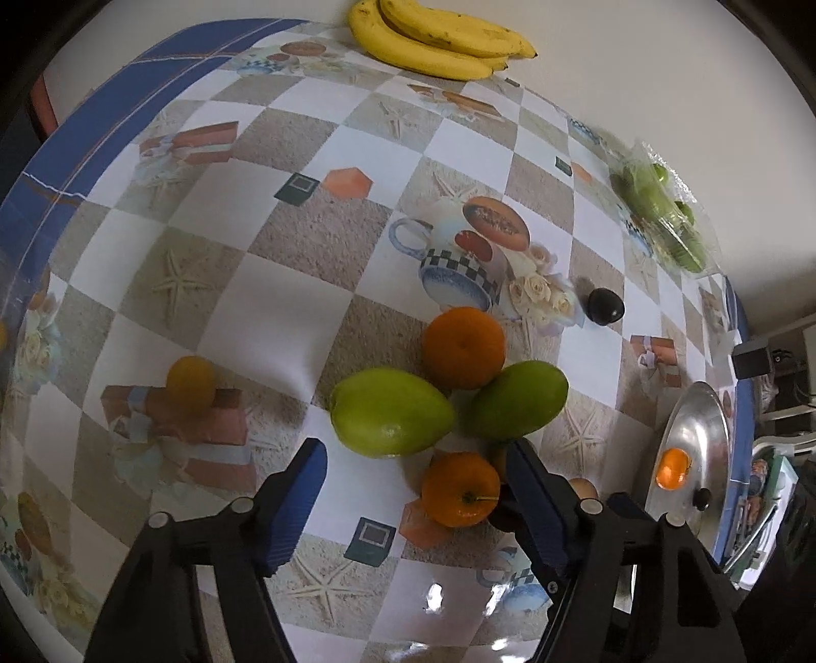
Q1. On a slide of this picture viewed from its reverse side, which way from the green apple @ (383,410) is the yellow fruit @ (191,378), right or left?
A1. right

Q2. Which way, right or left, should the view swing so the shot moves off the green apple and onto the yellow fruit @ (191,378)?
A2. left

